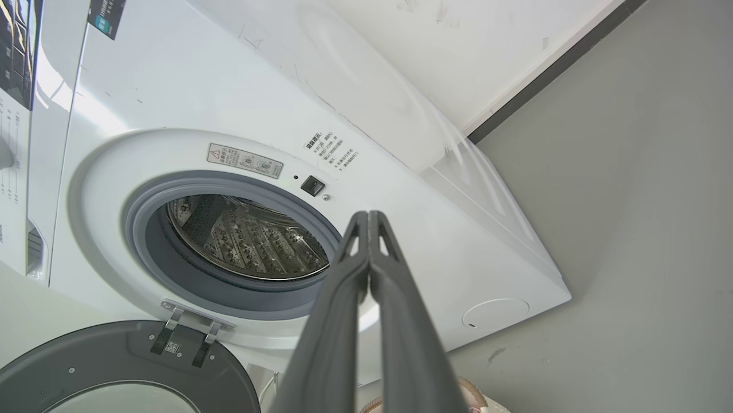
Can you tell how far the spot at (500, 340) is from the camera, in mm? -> 549
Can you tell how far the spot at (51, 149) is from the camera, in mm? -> 298
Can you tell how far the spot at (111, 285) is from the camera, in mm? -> 467
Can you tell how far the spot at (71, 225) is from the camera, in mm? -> 379
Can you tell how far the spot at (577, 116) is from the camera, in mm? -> 667
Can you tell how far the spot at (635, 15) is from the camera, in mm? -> 662
